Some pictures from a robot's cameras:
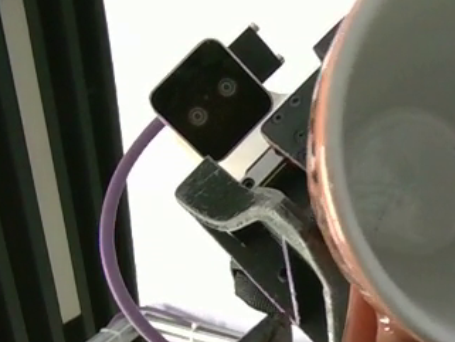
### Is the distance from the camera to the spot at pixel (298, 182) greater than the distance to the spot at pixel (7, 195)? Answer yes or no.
No

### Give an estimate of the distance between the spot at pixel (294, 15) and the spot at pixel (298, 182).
0.5 metres

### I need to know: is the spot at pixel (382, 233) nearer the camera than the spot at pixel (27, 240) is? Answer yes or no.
Yes

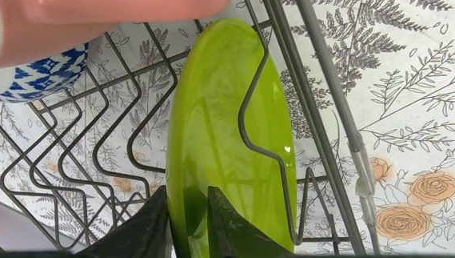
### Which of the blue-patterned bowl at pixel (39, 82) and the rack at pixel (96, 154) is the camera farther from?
The rack

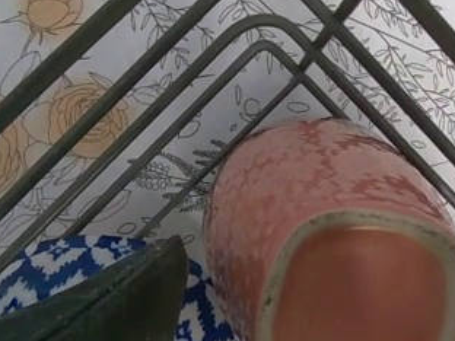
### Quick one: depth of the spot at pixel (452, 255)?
0.1 metres

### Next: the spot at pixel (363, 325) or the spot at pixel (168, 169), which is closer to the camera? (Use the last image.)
The spot at pixel (363, 325)

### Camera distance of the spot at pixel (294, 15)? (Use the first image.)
0.7 metres

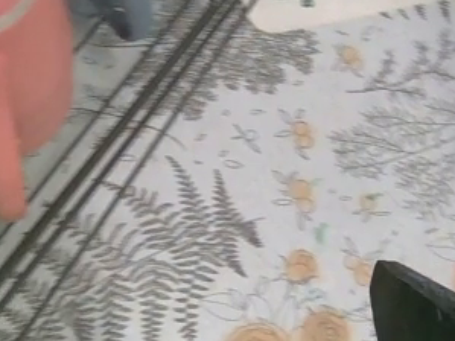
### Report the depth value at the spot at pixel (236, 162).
0.4 metres

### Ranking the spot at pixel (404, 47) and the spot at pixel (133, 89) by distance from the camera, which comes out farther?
The spot at pixel (404, 47)

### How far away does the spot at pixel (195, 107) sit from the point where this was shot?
0.4 metres

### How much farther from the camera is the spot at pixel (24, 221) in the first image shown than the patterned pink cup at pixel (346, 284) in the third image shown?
2.2 metres

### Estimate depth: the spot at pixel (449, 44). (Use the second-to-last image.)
0.1 metres

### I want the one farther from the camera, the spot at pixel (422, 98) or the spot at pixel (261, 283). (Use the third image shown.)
The spot at pixel (422, 98)

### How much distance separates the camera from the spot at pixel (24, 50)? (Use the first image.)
2.3 metres

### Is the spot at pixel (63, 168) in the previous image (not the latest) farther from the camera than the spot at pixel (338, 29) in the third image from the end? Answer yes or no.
Yes

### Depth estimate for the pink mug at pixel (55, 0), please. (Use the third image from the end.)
0.1 metres

